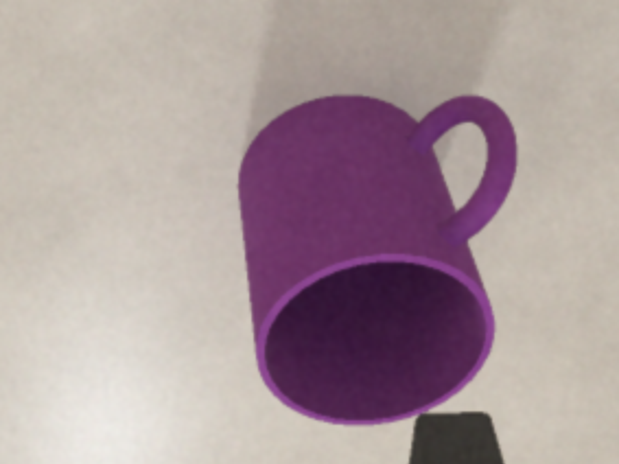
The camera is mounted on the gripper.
The surface at (445,305) sits 40.1 cm from the camera.
The camera's distance to the mug @ (361,209) comes out to 35.1 cm.
The z-distance from the camera to the surface at (491,198) is 34.3 cm.
Weighing the surface at (508,169) against the surface at (510,303) for camera distance, the nearer is the surface at (508,169).
